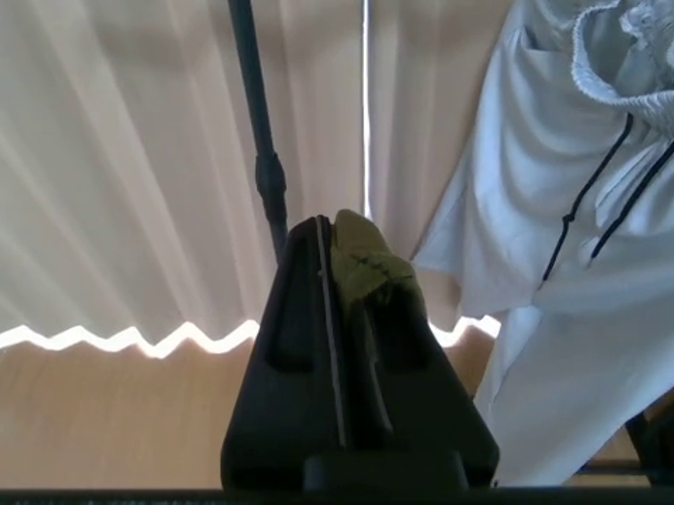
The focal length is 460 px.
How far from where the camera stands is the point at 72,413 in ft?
3.54

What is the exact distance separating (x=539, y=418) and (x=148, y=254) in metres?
0.73

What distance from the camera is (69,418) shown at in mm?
1067

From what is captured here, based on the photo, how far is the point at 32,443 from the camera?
40.53 inches

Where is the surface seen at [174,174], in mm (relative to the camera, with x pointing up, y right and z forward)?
(131, -270, 737)

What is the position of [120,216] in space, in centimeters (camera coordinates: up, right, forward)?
(6.7, -40.2, 81.1)

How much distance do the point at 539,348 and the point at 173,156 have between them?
0.61 meters

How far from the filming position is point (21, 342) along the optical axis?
1.20m

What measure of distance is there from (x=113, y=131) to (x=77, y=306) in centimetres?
54.5

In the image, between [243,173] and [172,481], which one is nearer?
[243,173]

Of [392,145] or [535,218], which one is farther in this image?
[392,145]

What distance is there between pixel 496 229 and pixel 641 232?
0.736 ft

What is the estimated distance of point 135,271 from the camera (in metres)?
0.93

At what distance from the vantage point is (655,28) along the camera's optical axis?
317 millimetres

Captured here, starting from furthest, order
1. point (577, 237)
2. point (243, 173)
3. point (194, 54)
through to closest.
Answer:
point (243, 173) > point (194, 54) > point (577, 237)

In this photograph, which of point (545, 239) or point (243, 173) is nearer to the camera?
point (545, 239)

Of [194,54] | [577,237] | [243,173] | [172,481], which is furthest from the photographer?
[172,481]

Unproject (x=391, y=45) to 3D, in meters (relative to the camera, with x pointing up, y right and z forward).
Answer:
(0.260, 0.066, 0.575)

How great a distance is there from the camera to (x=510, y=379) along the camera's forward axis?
0.70 meters

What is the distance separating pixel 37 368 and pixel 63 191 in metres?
0.67

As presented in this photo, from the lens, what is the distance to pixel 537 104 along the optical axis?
48.8 cm

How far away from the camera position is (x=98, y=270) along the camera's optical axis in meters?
0.92

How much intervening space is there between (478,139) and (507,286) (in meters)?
0.20
